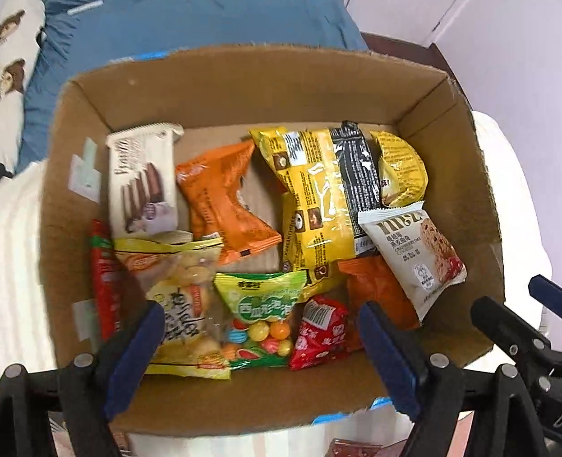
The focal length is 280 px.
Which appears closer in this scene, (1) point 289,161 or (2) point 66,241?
(2) point 66,241

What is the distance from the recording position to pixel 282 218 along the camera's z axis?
0.270 meters

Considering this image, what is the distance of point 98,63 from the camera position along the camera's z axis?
0.708 metres

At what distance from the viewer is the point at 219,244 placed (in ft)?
0.741

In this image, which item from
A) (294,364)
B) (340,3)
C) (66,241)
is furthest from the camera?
(340,3)

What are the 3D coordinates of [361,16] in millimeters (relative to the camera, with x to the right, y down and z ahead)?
(577, -1414, 1414)

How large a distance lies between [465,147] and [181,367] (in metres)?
0.321

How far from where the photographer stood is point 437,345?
0.215 m

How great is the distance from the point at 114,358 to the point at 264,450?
0.883 feet

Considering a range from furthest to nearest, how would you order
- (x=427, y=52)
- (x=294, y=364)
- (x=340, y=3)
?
1. (x=427, y=52)
2. (x=340, y=3)
3. (x=294, y=364)

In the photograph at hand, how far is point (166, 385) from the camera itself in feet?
0.634

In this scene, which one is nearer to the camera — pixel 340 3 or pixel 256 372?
pixel 256 372

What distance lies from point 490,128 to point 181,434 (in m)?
0.669

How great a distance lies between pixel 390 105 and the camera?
0.859 ft

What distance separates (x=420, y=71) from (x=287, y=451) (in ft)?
1.379

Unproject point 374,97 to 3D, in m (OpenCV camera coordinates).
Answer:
(0.095, -0.130, 0.245)

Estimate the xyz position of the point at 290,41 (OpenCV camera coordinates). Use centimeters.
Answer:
(5.1, -72.1, 89.7)

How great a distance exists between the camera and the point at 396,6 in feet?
4.248

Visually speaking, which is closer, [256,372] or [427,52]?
[256,372]

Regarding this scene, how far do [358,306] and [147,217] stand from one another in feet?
0.659

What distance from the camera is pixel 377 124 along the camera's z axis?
30.0cm

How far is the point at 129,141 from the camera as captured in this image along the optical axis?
223 mm

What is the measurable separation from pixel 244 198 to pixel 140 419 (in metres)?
0.212
